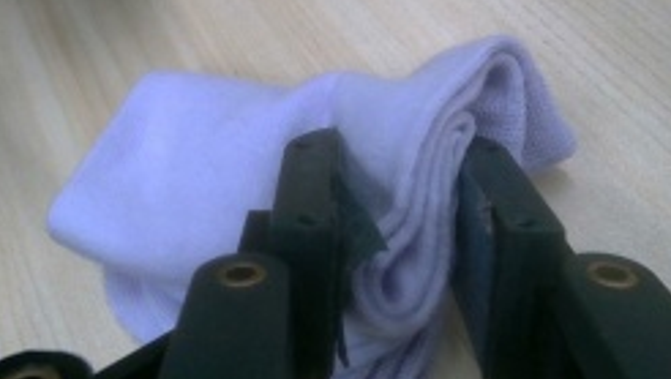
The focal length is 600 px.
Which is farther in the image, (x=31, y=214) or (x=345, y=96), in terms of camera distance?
(x=31, y=214)

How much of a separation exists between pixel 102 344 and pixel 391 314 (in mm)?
79

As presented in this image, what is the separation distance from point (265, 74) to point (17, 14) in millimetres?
87

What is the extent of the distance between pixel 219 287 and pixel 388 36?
88mm

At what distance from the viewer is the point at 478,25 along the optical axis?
0.129 meters

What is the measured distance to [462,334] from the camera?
102 millimetres

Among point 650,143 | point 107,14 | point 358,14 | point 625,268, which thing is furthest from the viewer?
point 107,14

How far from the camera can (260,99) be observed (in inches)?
3.99

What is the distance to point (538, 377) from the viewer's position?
0.251 feet

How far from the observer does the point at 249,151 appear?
0.316 ft

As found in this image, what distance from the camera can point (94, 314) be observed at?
0.451 feet

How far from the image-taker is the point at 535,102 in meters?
0.092

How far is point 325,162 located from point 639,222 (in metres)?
0.064

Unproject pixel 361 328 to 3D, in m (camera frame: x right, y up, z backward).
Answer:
(0.004, -0.020, -0.088)

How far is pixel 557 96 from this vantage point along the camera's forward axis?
0.120 metres

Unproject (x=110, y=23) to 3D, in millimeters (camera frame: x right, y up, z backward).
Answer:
(-62, 46, -161)

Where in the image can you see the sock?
(197, 156)

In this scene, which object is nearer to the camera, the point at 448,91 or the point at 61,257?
the point at 448,91
